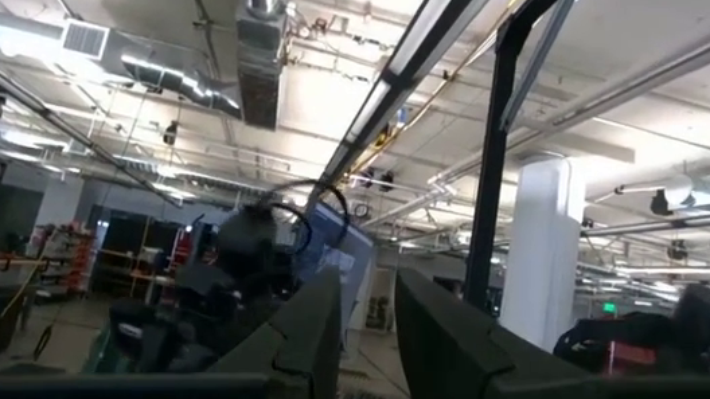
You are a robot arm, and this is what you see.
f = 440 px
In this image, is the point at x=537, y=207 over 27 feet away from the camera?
no
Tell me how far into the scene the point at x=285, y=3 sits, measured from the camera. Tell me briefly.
About 8.6 feet.
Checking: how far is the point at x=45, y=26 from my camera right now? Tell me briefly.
About 10.1 feet from the camera.
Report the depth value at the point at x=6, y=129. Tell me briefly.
Looks like 15.8 feet.
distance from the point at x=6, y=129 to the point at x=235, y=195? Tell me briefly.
I get 9.0 feet.
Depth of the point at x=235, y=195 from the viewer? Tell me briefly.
18.6 feet.
